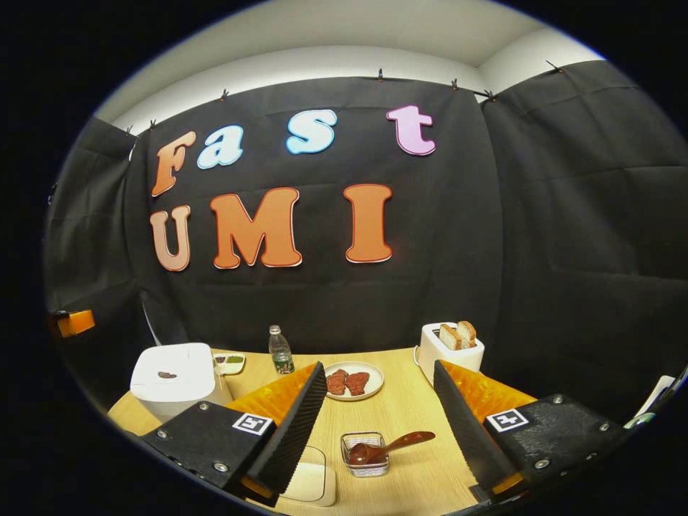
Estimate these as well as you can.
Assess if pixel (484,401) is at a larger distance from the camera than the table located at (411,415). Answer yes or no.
no
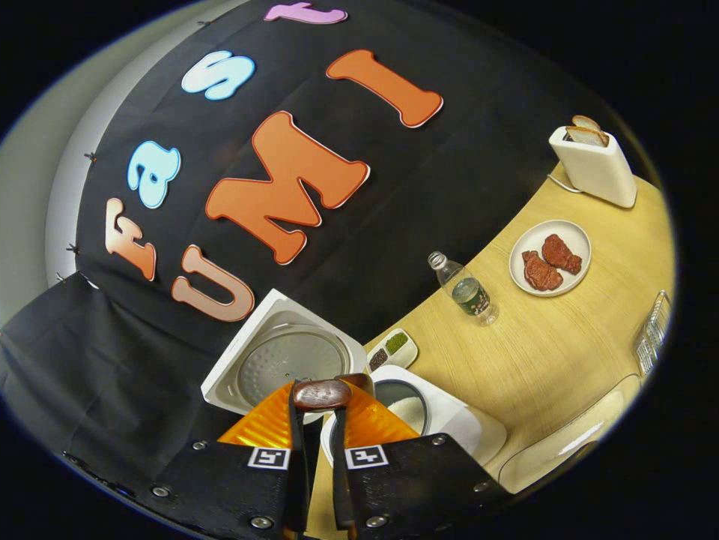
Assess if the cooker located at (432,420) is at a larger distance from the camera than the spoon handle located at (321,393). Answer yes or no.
yes
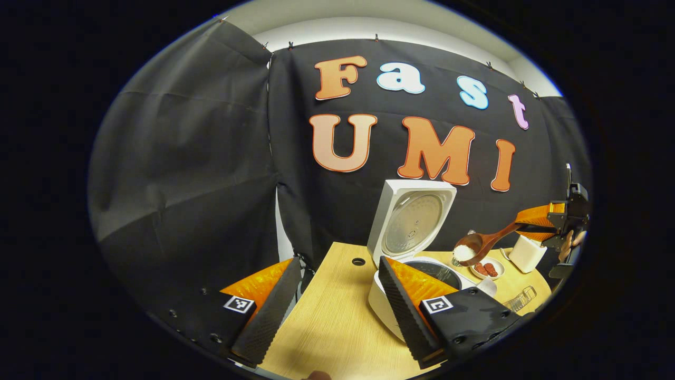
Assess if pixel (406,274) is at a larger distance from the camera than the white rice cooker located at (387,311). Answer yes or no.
no
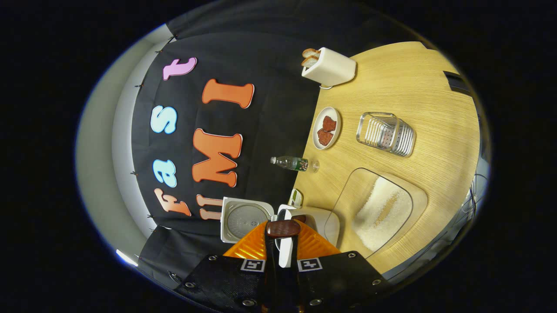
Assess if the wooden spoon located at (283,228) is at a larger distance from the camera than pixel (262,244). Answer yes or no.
yes
